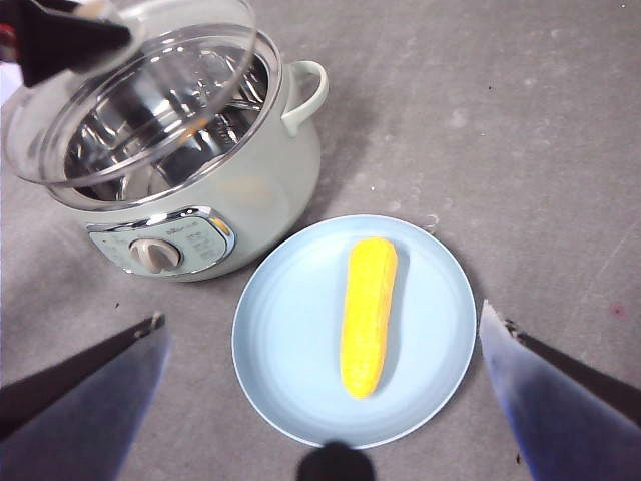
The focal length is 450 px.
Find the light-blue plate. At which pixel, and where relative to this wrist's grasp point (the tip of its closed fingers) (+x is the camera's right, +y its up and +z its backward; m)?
(281, 342), offset (-0.040, -0.063, -0.254)

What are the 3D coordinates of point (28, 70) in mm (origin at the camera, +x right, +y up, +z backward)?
(-213, 120, -320)

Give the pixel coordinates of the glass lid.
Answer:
[131, 81]

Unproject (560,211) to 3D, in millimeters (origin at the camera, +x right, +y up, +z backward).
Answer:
(200, 23, -392)

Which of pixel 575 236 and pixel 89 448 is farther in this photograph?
pixel 575 236

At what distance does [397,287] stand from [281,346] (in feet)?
0.364

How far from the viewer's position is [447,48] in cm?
55.2

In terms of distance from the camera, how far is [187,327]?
1.404 feet

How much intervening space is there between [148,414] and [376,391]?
0.198 m

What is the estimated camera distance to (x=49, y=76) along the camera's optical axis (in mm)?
335

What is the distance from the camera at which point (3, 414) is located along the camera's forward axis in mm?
75

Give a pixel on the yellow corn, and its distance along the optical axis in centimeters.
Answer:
(368,314), 35.1 centimeters

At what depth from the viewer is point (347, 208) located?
457 mm

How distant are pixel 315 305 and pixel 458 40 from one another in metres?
0.379

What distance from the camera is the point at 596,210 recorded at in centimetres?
38.3

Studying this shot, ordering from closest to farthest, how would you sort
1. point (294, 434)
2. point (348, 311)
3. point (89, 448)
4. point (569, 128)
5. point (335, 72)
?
point (89, 448)
point (294, 434)
point (348, 311)
point (569, 128)
point (335, 72)

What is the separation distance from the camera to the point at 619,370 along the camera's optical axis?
31.3 centimetres

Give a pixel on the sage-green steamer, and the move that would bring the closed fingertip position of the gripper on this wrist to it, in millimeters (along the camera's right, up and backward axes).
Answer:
(271, 170), offset (-48, 83, -246)

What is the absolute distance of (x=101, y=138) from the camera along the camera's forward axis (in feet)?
1.501

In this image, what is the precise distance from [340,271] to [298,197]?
0.258ft

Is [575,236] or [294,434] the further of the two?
[575,236]
